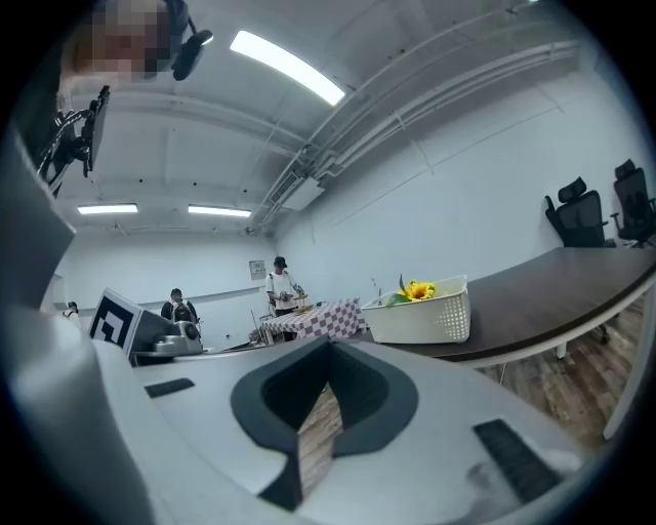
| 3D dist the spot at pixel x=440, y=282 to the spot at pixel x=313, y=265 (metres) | 3.0 |
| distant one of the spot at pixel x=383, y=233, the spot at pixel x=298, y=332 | spot at pixel x=383, y=233 |
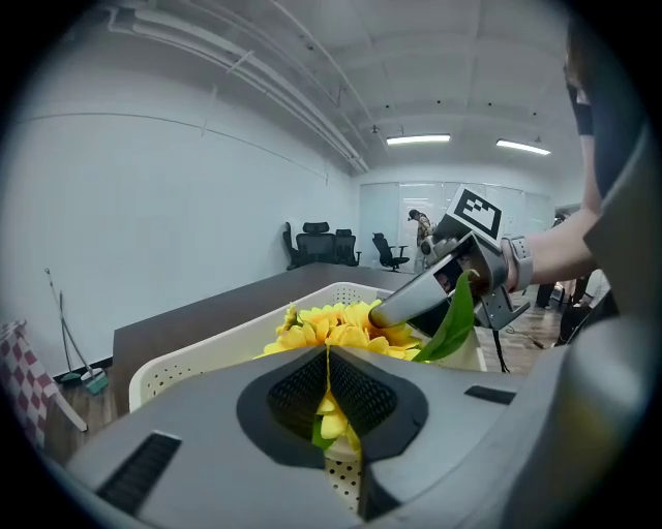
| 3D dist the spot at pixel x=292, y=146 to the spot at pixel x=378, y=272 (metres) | 2.3 |
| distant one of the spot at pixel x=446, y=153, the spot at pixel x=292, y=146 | spot at pixel x=446, y=153 |
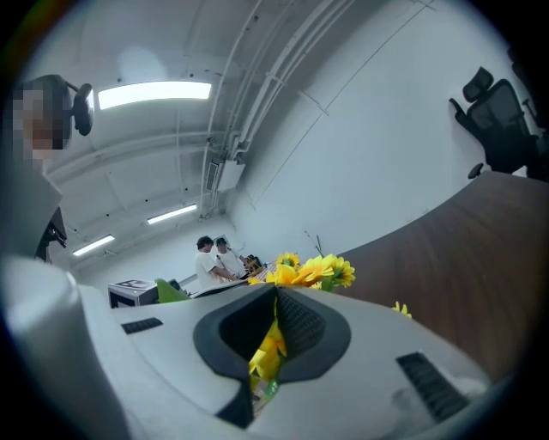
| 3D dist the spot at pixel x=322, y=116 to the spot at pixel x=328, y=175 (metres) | 0.8 |
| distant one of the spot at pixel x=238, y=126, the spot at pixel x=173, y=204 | spot at pixel x=173, y=204 |
